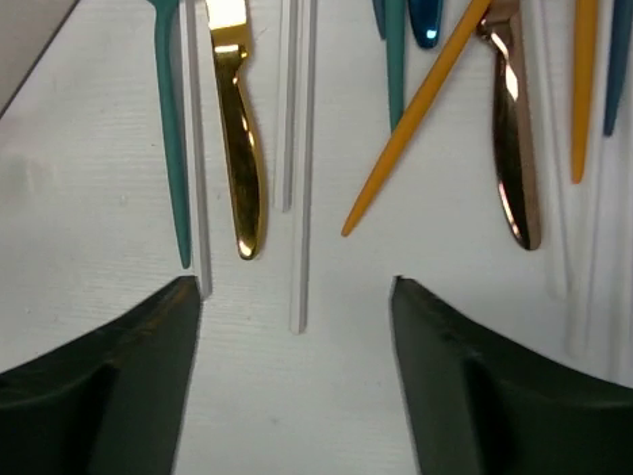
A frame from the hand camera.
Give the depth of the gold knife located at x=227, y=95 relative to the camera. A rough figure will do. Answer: approx. 25 centimeters
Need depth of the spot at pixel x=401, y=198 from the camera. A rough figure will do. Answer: approx. 26 centimeters
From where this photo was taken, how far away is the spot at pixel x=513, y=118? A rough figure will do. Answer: approx. 24 centimeters
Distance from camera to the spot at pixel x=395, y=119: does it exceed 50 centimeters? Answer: nope
